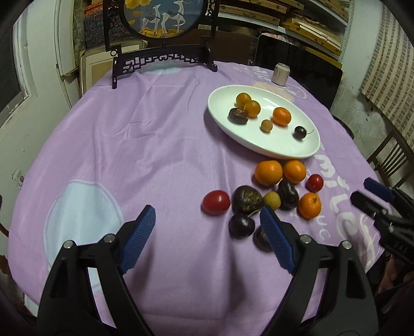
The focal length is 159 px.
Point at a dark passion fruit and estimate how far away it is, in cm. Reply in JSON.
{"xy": [238, 116], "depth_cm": 29.1}
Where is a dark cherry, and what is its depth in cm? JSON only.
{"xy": [300, 132], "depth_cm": 28.5}
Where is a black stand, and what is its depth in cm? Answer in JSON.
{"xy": [160, 58], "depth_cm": 47.0}
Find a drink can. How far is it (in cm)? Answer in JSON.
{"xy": [280, 74], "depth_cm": 51.0}
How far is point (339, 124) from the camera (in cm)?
40.0
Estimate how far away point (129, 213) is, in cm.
16.6
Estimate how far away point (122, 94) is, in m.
0.364
